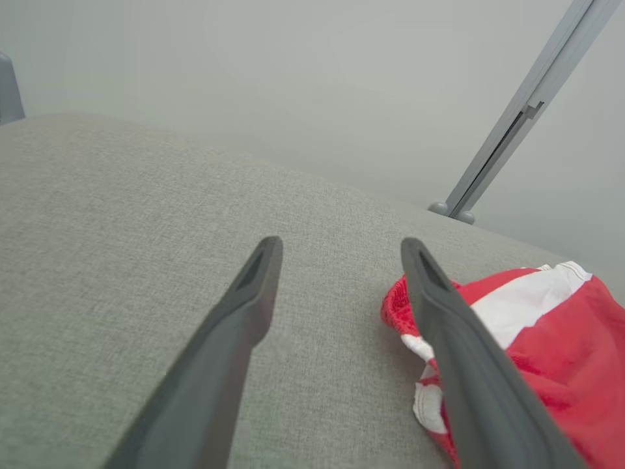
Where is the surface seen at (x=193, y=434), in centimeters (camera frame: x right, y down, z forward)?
(-2.0, 3.4, 5.8)

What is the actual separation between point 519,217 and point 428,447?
2.212 feet

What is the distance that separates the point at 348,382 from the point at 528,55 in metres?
0.61

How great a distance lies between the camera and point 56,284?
8.08 inches

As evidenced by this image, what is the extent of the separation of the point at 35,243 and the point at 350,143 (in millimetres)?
534

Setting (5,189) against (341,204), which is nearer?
(5,189)

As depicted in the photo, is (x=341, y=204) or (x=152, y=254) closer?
(x=152, y=254)

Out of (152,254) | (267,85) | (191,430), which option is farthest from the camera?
(267,85)

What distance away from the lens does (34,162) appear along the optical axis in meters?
0.29

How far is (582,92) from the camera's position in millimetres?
503

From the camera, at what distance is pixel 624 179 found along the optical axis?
57.8cm

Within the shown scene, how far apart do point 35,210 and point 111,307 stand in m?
0.11

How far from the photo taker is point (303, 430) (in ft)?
0.56

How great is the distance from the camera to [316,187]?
364 millimetres

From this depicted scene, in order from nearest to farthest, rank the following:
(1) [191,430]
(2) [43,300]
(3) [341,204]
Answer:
(1) [191,430]
(2) [43,300]
(3) [341,204]

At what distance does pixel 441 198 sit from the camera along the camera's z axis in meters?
0.69

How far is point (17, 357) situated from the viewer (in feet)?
0.56

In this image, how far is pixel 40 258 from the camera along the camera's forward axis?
217mm

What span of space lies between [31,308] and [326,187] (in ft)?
0.88

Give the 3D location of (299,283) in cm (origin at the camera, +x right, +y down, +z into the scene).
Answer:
(-0.9, 3.6, 24.4)

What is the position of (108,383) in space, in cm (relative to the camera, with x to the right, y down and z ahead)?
(-10.1, 7.4, 17.1)

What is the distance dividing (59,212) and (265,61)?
457 mm

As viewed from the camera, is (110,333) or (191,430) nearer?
(191,430)
